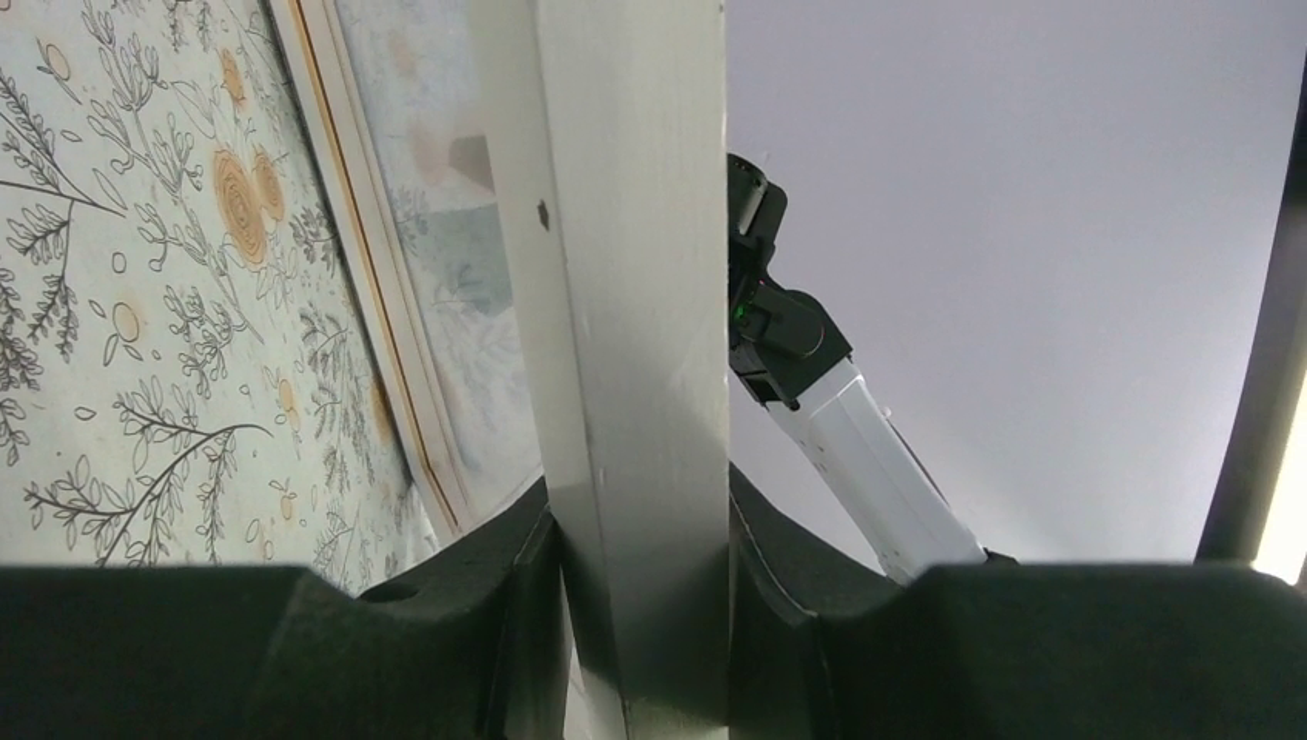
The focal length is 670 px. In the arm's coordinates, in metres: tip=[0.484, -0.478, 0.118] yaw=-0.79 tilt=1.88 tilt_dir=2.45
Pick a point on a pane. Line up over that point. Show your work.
Pane: pixel (460, 289)
Spot straight below the gripper: (126, 588)
Error right in the image: about -0.248 m (measured in the arm's xy plane; from this camera angle, the point appears right of the landing spot)
Error up in the image: about 0.122 m
Image right, in the arm's axes = (cos(yaw), sin(yaw)) = (cos(-0.79), sin(-0.79)) = (0.704, -0.710)
Image up, in the arm's axes = (-sin(yaw), cos(yaw)) = (0.710, 0.704)
Move = error right * image right + error up * image up = -0.248 * (0.704, -0.710) + 0.122 * (0.710, 0.704) = (-0.088, 0.262) m
Target = tip + move = (0.484, -0.478) + (-0.088, 0.262) = (0.396, -0.216) m
Length of the move = sqrt((-0.088)^2 + 0.262^2) = 0.276 m
Lined up before the move (within 0.02 m)? 0.276 >= 0.02, so no
